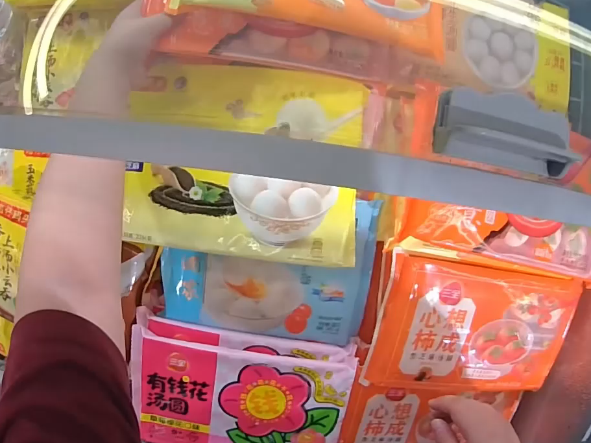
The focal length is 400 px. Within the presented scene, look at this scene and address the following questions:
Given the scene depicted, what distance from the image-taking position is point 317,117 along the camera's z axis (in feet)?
1.29

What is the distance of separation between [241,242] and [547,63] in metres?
0.42

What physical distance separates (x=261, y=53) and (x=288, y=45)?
0.096ft

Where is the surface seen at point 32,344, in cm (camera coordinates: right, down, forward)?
(-14.7, 7.2, 18.4)

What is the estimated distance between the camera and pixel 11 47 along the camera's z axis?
41.8 cm

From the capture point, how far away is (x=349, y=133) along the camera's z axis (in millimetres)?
399

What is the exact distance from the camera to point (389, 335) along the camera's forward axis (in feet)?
1.38

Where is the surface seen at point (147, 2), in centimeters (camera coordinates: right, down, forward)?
(-14.3, -22.0, 33.7)

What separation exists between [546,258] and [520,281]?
46 mm

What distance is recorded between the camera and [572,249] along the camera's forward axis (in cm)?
37.8

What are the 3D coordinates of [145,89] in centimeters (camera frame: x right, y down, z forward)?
(-16.0, -14.3, 39.4)

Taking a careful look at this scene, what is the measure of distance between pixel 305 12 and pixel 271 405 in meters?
0.43

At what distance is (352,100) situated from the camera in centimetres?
39.6

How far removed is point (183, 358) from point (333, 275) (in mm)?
198

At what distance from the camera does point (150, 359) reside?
43.3 centimetres

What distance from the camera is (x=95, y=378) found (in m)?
0.20

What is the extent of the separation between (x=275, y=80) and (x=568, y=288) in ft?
1.36

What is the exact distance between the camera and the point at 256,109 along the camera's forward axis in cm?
39.4
